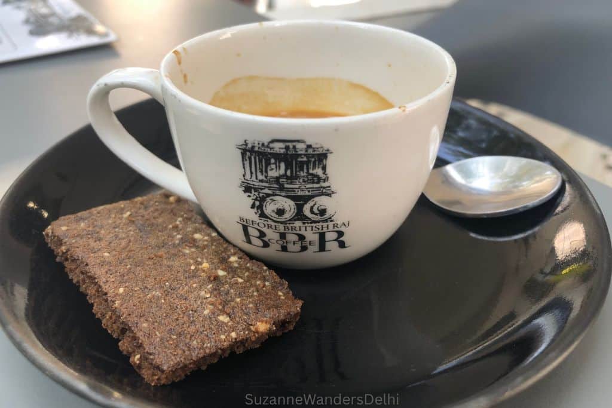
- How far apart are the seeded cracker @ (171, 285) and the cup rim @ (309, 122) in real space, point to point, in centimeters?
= 5.8
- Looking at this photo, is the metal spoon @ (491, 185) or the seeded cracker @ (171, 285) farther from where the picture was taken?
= metal spoon
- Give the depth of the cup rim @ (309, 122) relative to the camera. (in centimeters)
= 18.3
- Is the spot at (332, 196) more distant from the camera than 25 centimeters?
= No
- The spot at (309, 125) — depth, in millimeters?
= 183
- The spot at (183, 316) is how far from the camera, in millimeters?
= 192
